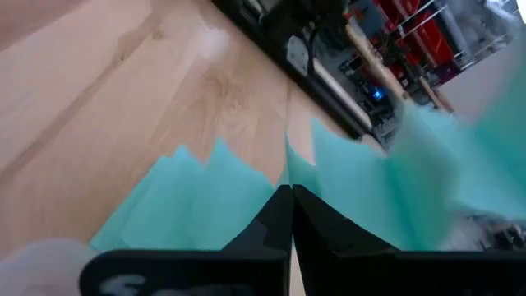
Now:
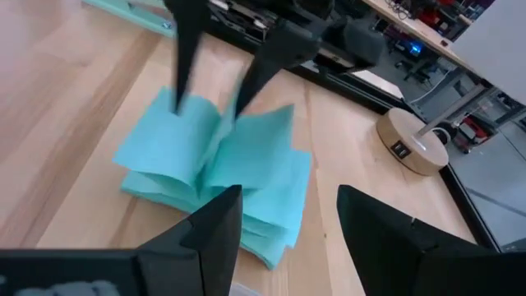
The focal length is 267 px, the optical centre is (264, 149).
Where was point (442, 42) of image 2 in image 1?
[403, 94]
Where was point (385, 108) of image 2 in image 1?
[357, 134]
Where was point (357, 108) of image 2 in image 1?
[332, 125]
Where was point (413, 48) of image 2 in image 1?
[377, 93]
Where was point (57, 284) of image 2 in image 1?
on the gripper
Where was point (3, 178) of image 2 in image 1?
out of view
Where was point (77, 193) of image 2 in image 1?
out of view
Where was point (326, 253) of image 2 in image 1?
hidden
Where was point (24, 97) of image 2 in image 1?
out of view
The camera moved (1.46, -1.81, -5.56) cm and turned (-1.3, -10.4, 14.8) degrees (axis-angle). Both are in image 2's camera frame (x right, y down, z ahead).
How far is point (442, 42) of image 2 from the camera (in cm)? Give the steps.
Match in image 1: (403, 94)
Lens distortion: small
Corrected for the turn = (403, 94) rotated by (1.3, 10.4, -14.8) degrees = (449, 36)
Disparity in x = 449 - 442 = 7 px, too small to triangulate
Depth by eye: about 218.3 cm
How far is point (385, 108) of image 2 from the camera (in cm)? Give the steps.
Match in image 1: (357, 134)
Lens distortion: small
Corrected for the turn = (357, 134) rotated by (1.3, 10.4, -14.8) degrees = (407, 95)
Disparity in x = 407 - 385 = 22 px
Pixels from centre = 407 - 264 = 143 px
Depth = (focal length * move right - pixels from centre * move ahead) / disparity = (267 * 1.46 - 143 * (-5.56)) / 22 = (389.82 - (-795.08)) / 22 = 1184.9 / 22 = 53.9 cm
